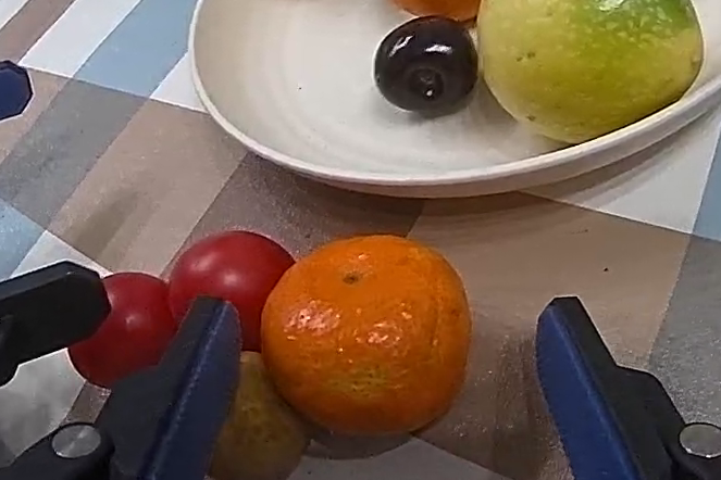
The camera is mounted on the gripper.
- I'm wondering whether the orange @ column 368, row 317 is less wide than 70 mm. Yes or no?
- Yes
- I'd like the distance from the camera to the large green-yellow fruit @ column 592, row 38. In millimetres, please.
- 128 mm
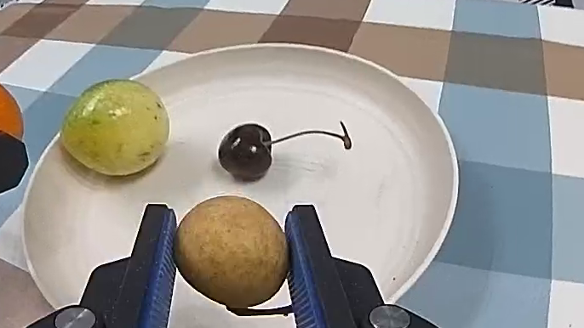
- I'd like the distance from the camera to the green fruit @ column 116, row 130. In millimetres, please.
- 241 mm
